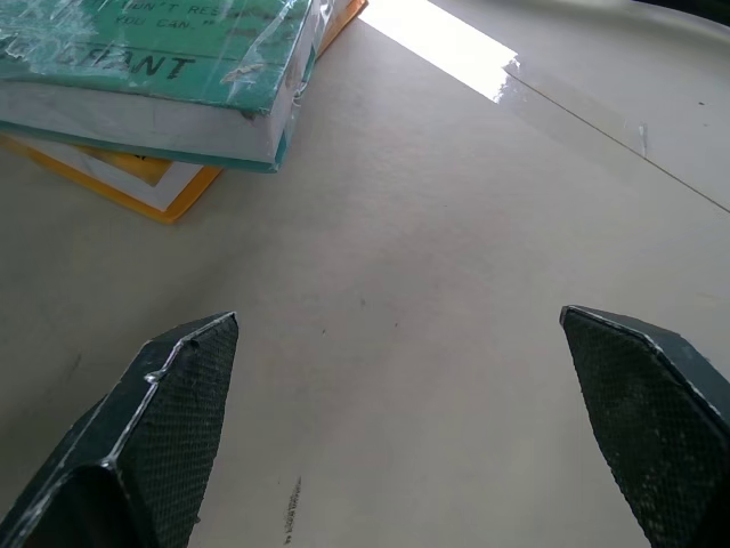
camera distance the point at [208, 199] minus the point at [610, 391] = 125 mm
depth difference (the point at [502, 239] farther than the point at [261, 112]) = 79 mm
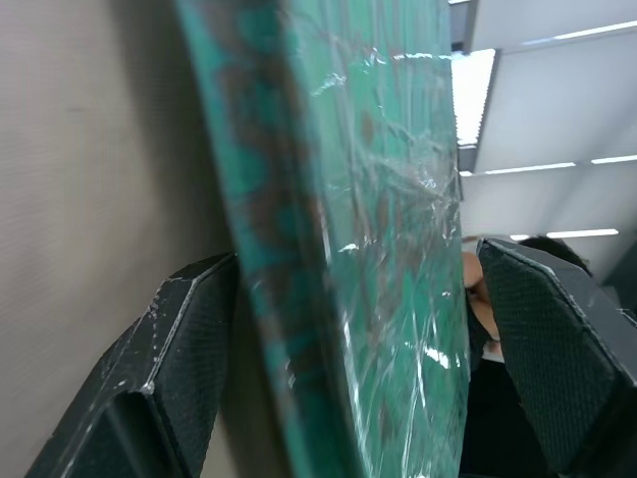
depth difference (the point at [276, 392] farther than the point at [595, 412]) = 23 mm
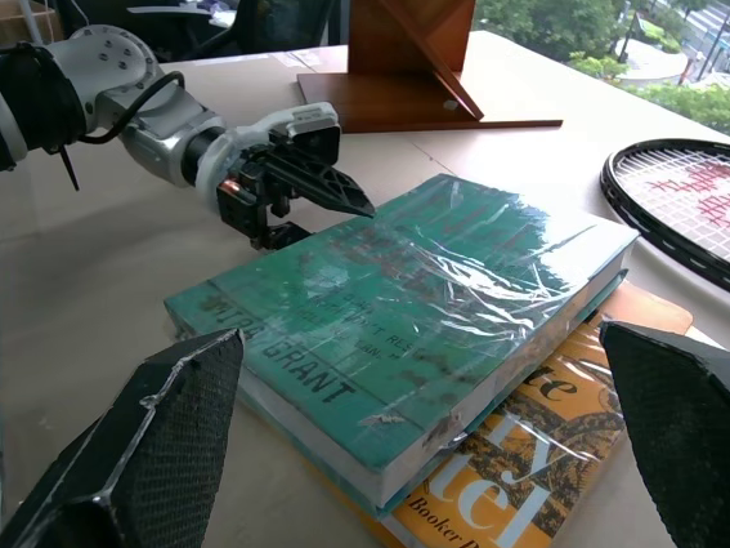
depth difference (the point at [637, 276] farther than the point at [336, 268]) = 95 mm
